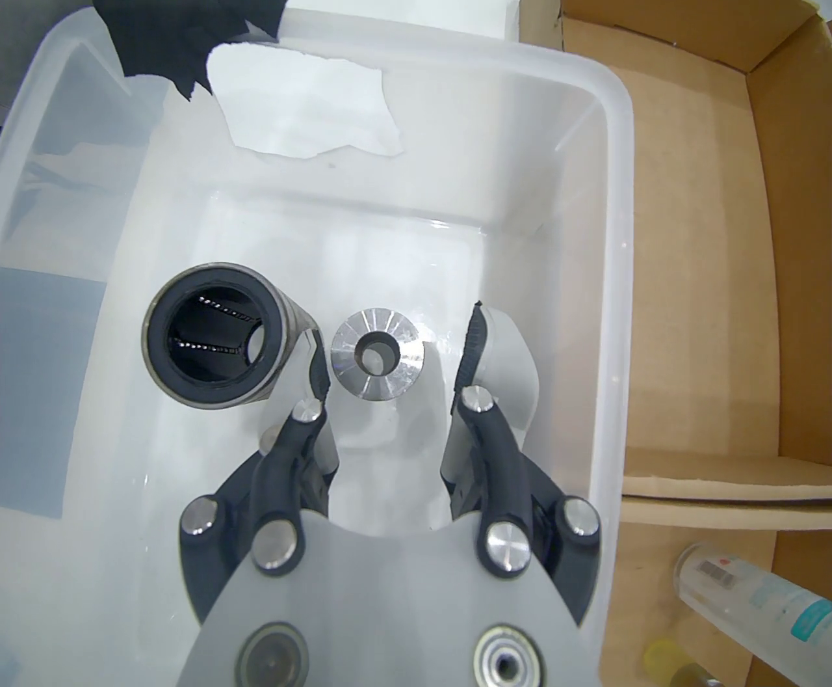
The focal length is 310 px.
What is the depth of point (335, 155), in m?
0.149
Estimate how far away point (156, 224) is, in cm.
17.8
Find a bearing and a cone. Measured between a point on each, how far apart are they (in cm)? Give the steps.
Bearing: at (214, 334), depth ≈ 13.2 cm
Cone: at (400, 376), depth ≈ 12.6 cm
Offset across the image ≈ 8.1 cm
Depth offset = 13.2 - 12.6 = 0.6 cm
Straight-line distance = √(offset across the image² + depth offset²) = √(8.1² + 0.6²) = 8.1 cm
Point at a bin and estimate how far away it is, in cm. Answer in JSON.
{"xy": [613, 215], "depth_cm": 9.2}
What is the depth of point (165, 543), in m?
0.159
